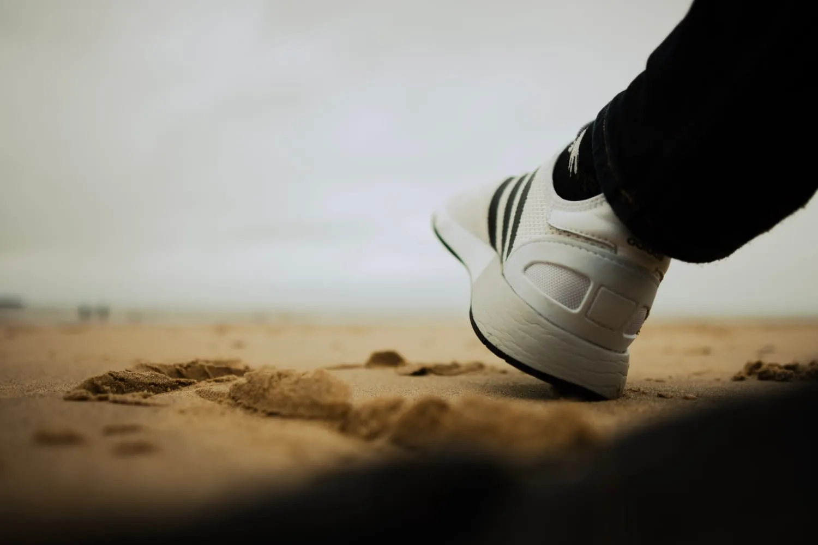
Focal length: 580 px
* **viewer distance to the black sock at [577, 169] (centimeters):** 44.2
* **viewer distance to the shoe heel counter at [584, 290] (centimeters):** 42.2
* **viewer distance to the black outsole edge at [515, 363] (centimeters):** 44.7
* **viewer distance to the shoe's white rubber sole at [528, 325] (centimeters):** 43.9
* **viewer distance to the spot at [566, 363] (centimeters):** 43.0
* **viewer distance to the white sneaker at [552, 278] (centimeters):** 43.5
